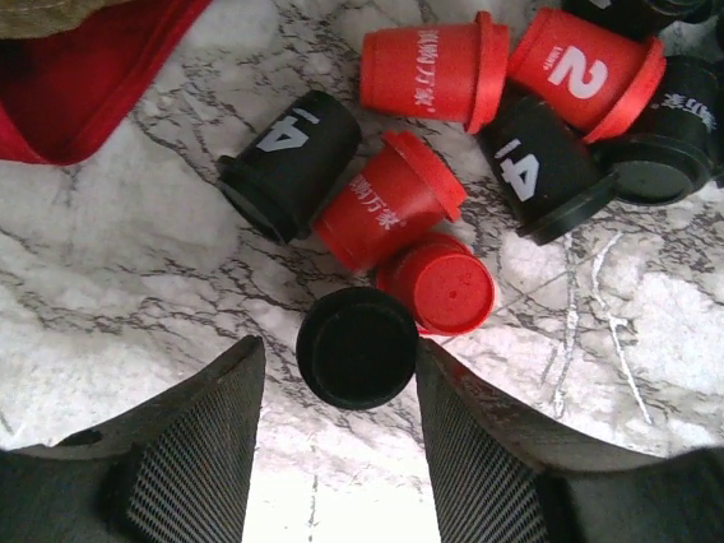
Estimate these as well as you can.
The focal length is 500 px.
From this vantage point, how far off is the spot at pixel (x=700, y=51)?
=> 0.193 m
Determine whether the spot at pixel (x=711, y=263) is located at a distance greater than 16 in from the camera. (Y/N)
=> N
